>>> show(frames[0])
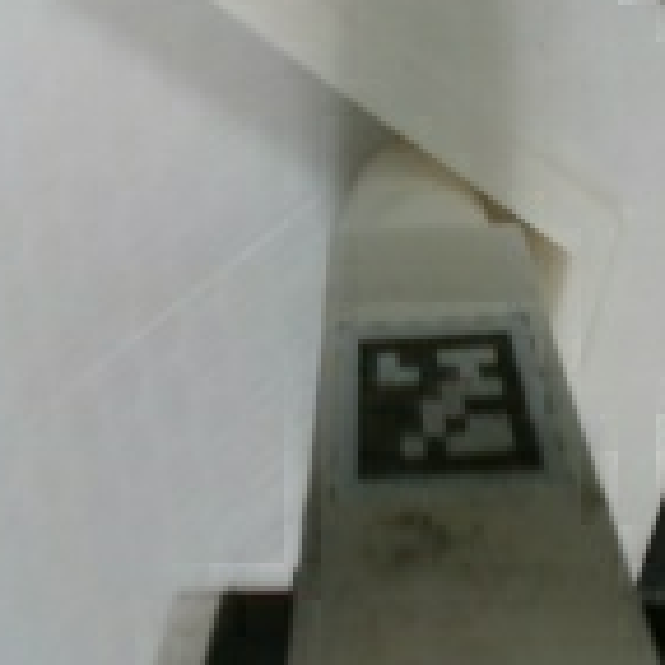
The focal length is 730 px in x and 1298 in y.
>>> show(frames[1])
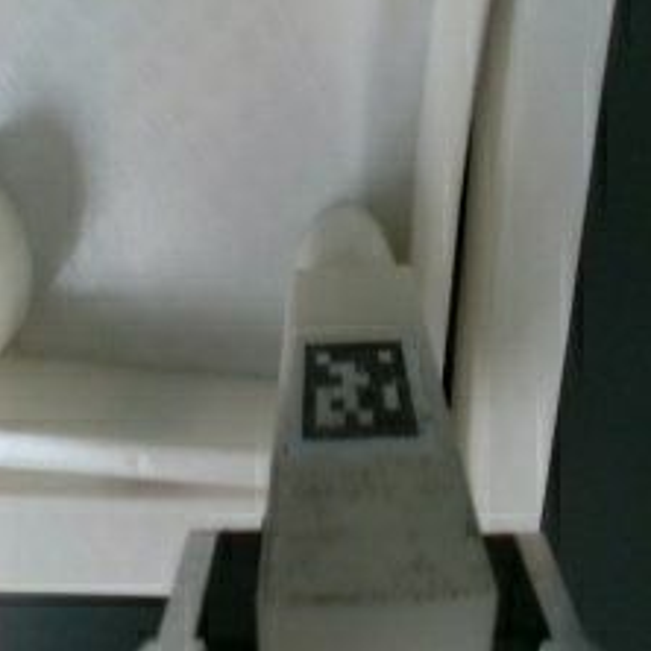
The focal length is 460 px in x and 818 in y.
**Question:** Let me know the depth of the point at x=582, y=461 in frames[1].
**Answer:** ~164 mm

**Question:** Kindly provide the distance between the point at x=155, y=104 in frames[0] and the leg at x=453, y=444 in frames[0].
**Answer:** ~90 mm

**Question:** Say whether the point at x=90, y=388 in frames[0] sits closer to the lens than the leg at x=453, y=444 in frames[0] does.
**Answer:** no

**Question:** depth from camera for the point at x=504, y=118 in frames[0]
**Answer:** ~115 mm

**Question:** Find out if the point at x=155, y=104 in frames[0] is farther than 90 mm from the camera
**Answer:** yes

